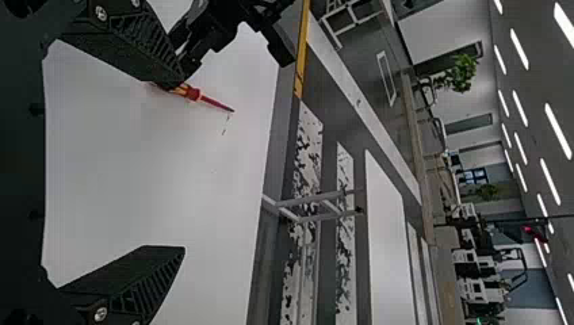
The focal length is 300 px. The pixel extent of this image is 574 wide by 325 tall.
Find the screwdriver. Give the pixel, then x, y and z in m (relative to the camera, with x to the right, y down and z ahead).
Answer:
(196, 95), at (-0.174, -0.121, 0.539)

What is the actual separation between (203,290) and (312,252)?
1.76 meters

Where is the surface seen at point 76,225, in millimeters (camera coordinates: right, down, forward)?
(-259, 77, 351)

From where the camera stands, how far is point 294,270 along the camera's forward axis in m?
1.95

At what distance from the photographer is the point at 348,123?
351.9cm

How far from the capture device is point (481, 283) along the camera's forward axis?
737.8 cm

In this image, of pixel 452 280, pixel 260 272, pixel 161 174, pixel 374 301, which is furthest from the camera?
pixel 452 280

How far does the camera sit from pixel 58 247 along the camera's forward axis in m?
0.33

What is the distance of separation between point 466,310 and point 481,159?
14.700 ft

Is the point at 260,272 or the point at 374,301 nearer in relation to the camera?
the point at 374,301

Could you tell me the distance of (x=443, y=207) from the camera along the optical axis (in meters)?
7.02

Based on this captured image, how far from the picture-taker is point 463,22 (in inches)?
306.92

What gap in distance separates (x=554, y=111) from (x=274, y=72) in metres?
6.71

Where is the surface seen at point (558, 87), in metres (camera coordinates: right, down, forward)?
(4.542, -1.260, 4.971)

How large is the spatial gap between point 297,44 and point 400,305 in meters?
2.40

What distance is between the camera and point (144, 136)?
1.487 feet

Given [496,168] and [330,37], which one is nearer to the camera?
[330,37]

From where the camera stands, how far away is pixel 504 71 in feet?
25.46
